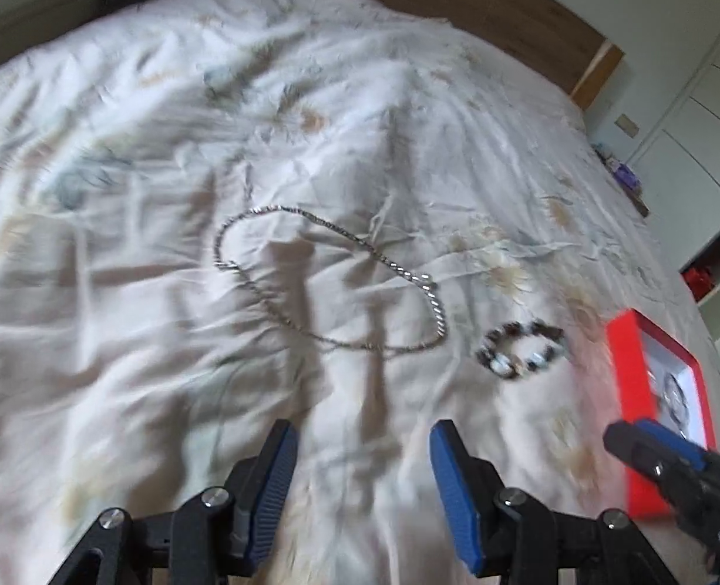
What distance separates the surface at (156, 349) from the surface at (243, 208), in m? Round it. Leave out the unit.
0.12
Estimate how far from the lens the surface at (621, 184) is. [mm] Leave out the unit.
1399
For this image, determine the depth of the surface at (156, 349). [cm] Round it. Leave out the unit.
15
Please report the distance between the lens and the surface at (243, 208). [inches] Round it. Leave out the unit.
9
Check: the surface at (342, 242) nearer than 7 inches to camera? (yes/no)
No
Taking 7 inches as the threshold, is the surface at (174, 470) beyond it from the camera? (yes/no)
No
